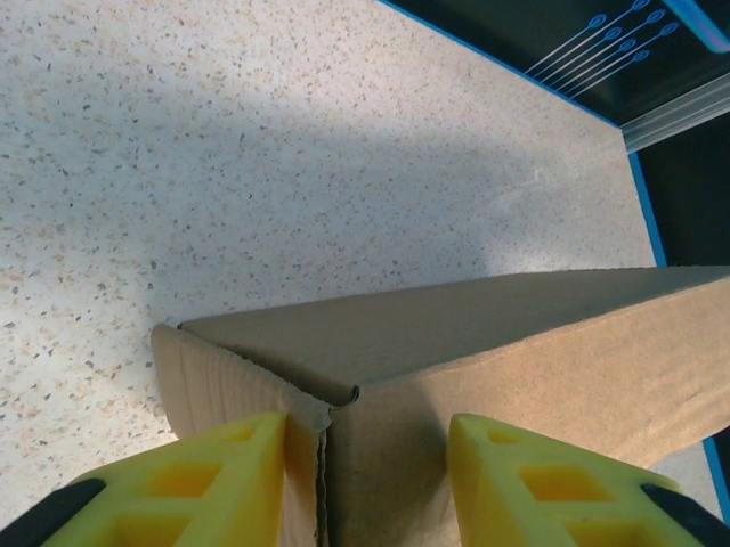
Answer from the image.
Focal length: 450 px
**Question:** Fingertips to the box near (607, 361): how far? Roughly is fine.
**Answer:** Estimated at 9 cm.

